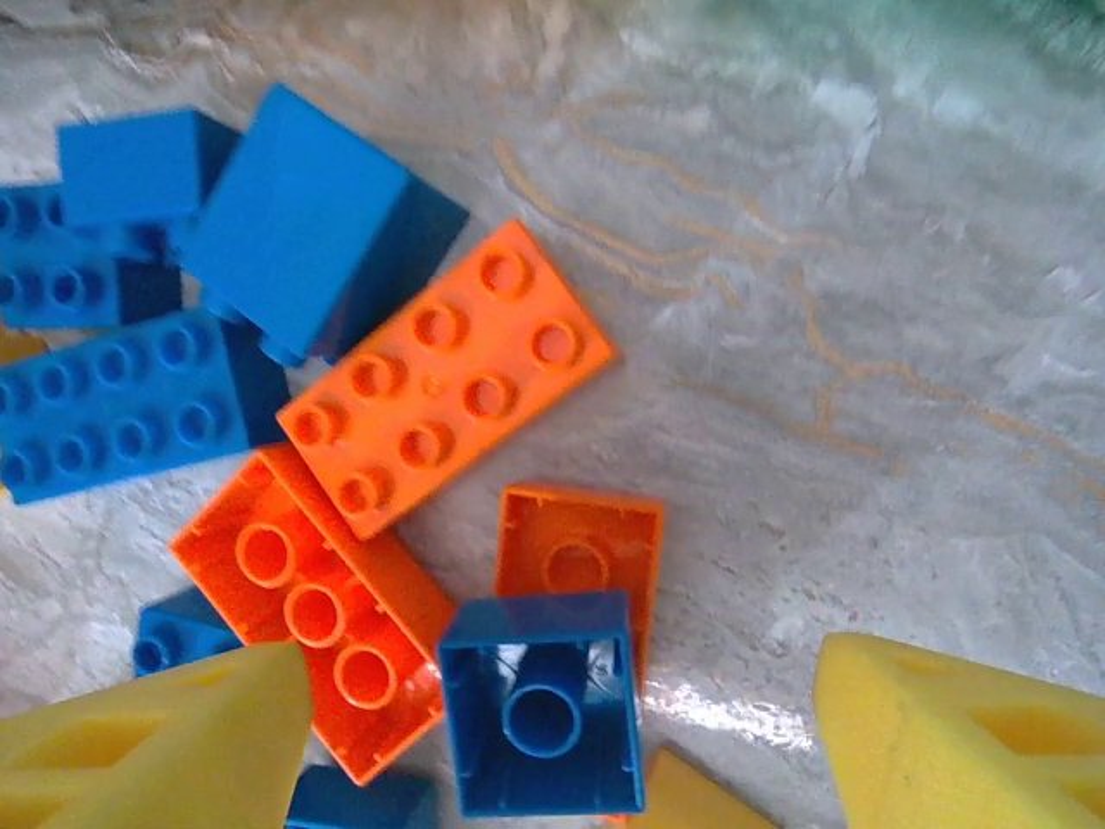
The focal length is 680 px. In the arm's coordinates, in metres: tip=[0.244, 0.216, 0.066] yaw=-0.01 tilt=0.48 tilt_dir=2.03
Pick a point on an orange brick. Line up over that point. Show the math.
Orange brick: pixel (496, 341)
Where the gripper would land: (589, 625)
Offset right in the picture ≈ -0.017 m
Offset up in the picture ≈ 0.049 m
Picture right, in the arm's axes = (cos(yaw), sin(yaw)) = (cos(-0.01), sin(-0.01)) = (1.000, -0.010)
Picture up, in the arm's axes = (-sin(yaw), cos(yaw)) = (0.010, 1.000)
Move = offset right × picture right + offset up × picture up = -0.017 × (1.000, -0.010) + 0.049 × (0.010, 1.000) = (-0.017, 0.049) m
Goal = tip + move = (0.244, 0.216) + (-0.017, 0.049) = (0.227, 0.265) m
Distance to move = √((-0.017)² + 0.049²) = 0.052 m
Lined up before the move (within 0.02 m)? 0.052 ≥ 0.02, so no
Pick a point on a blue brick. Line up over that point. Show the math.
Blue brick: pixel (320, 234)
Where the gripper would land: (589, 625)
Offset right in the picture ≈ -0.046 m
Offset up in the picture ≈ 0.068 m
Picture right, in the arm's axes = (cos(yaw), sin(yaw)) = (cos(-0.01), sin(-0.01)) = (1.000, -0.010)
Picture up, in the arm's axes = (-sin(yaw), cos(yaw)) = (0.010, 1.000)
Move = offset right × picture right + offset up × picture up = -0.046 × (1.000, -0.010) + 0.068 × (0.010, 1.000) = (-0.045, 0.068) m
Goal = tip + move = (0.244, 0.216) + (-0.045, 0.068) = (0.199, 0.284) m
Distance to move = √((-0.045)² + 0.068²) = 0.082 m
Lined up before the move (within 0.02 m)? 0.082 ≥ 0.02, so no
